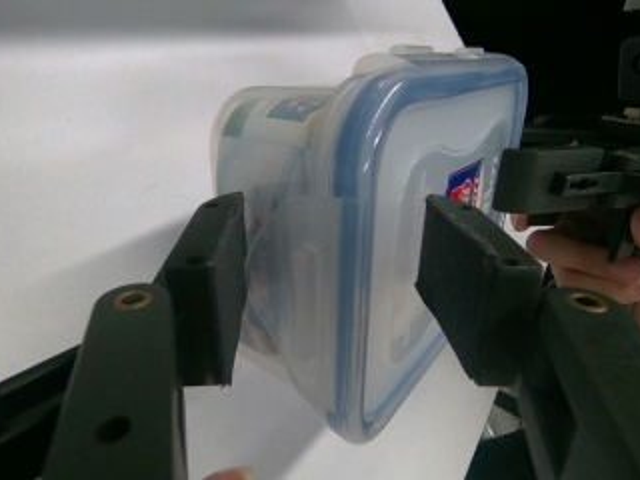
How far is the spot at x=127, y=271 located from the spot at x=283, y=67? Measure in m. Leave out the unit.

0.144

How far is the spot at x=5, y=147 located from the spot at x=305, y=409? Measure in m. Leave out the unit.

0.134

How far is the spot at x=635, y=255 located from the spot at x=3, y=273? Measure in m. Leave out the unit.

0.267

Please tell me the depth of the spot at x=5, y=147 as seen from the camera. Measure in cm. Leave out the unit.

12.1

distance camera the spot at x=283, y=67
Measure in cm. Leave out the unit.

22.9

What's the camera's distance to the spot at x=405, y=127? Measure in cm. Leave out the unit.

10.2

